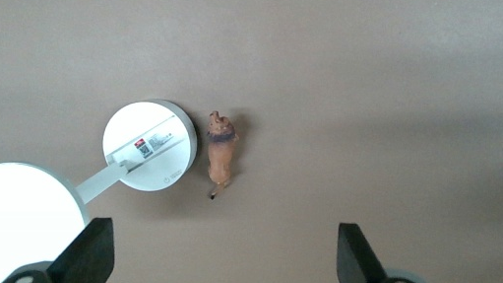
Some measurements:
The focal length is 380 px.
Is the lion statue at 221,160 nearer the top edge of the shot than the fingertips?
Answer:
Yep.
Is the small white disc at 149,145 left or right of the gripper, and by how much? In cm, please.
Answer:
Probably 12.4 centimetres left.
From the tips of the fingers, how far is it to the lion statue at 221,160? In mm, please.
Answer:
approx 303 millimetres
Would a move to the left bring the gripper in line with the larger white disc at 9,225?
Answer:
yep
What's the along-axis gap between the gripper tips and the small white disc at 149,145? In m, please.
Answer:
0.338 metres.
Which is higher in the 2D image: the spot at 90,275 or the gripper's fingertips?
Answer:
The gripper's fingertips are higher in the 2D image.
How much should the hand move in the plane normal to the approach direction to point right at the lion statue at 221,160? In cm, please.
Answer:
It's 2.5 centimetres left and 3.8 centimetres down in the gripper's frame.
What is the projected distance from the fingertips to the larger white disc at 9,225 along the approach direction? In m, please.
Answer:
0.146 metres in the pointing direction.
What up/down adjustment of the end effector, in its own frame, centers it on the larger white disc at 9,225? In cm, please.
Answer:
You'd move 5.5 centimetres down.
